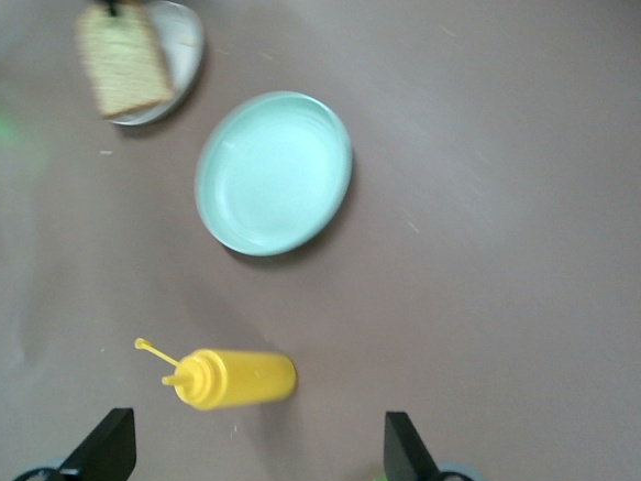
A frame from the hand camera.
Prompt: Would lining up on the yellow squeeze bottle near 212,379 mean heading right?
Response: no

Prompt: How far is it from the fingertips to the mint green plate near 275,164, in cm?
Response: 39.9 cm

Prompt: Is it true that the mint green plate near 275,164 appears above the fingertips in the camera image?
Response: yes

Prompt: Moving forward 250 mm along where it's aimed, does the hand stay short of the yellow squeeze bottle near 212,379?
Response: no

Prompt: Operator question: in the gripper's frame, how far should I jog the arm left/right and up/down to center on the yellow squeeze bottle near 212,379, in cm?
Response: 5.0 cm to the left and 4.8 cm down

